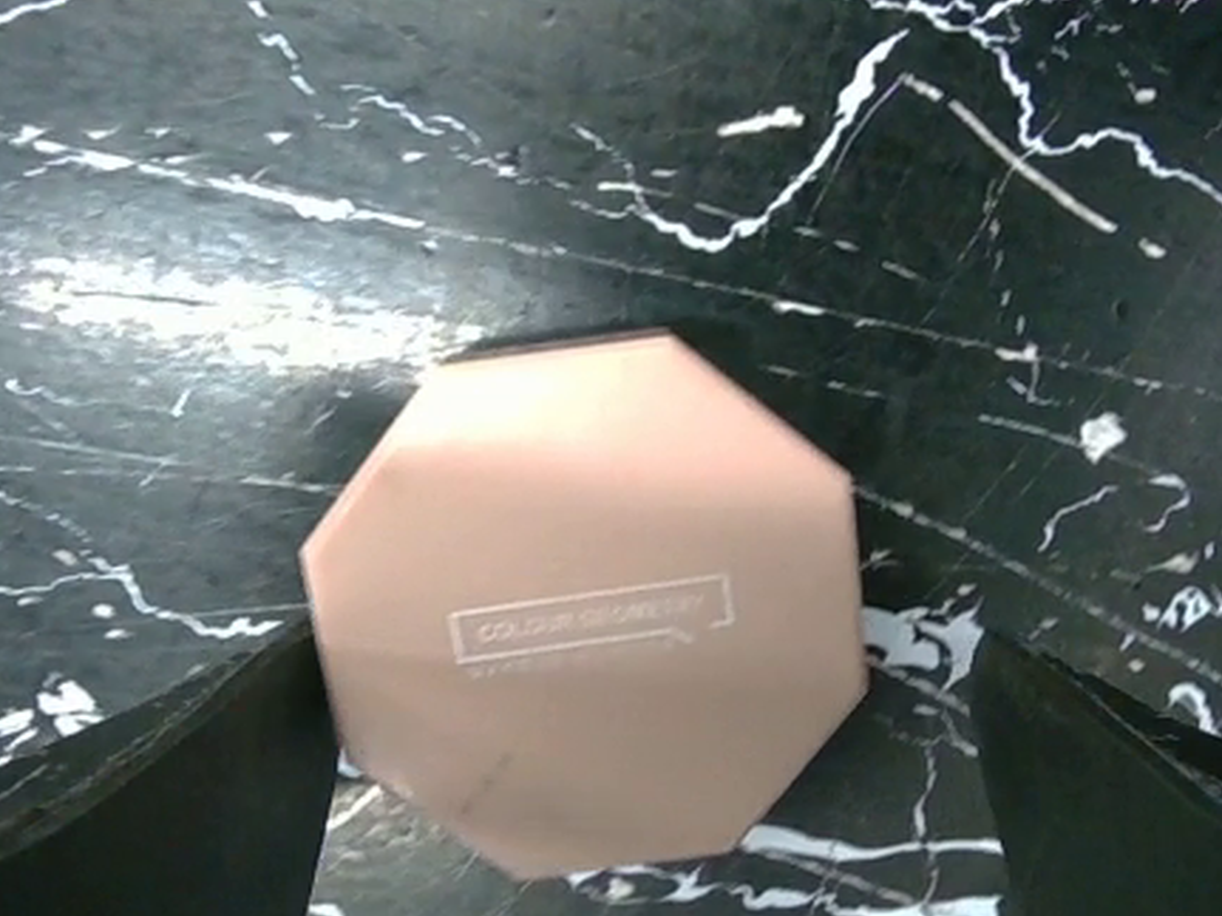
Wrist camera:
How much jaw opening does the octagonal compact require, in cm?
6.2
